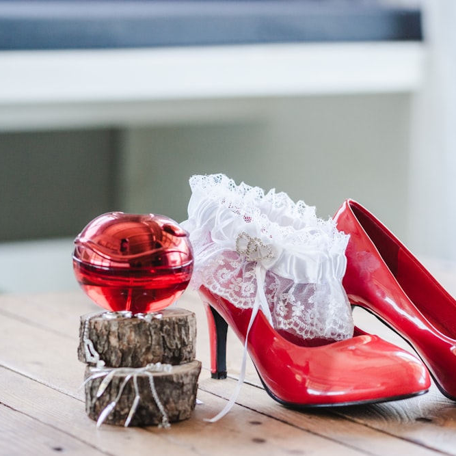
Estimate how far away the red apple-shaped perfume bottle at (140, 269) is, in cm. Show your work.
Opposite edges: (72, 261), (193, 261)
Actual size parallel to the image plane ≈ 7.5 cm
Size in the image = 193 - 72 = 121 px
Focal length ≈ 1880 px
Distance = focal length × actual size / size in the image = 1880 × 7.5 / 121 = 116.5 cm
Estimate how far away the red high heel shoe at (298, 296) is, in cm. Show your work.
Opposite edges: (212, 368), (425, 368)
Actual size parallel to the image plane ≈ 13.8 cm
Size in the image = 425 - 212 = 213 px
Distance = focal length × actual size / size in the image = 1880 × 13.8 / 213 = 121.8 cm
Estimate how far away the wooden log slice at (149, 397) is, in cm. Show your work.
Opposite edges: (84, 399), (197, 392)
Actual size parallel to the image plane ≈ 7.0 cm
Size in the image = √((197 - 84)² + (399 - 392)²) = 113 px
Distance = focal length × actual size / size in the image = 1880 × 7.0 / 113 = 116.5 cm
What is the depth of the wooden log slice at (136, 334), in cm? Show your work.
Opposite edges: (79, 342), (196, 336)
Actual size parallel to the image plane ≈ 7.3 cm
Size in the image = √((196 - 79)² + (342 - 336)²) = 117 px
Distance = focal length × actual size / size in the image = 1880 × 7.3 / 117 = 117.3 cm
